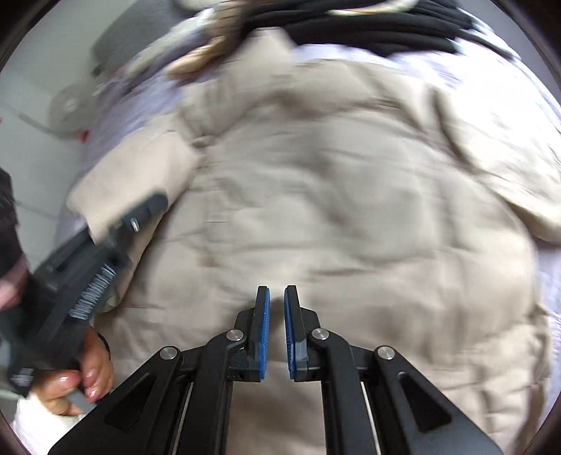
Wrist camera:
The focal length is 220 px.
The 3D distance between the spot at (130, 292) and the spot at (237, 257) comes to 11.0 centimetres.
The estimated distance from the spot at (209, 222) to the spot at (253, 403) is 13.0 centimetres.
The image puts the spot at (349, 86) at a depth of 13.3 centimetres.
From the viewpoint of this photo, the spot at (130, 292) is 15.6 centimetres away.
The depth of the spot at (237, 257) is 14.0 centimetres.
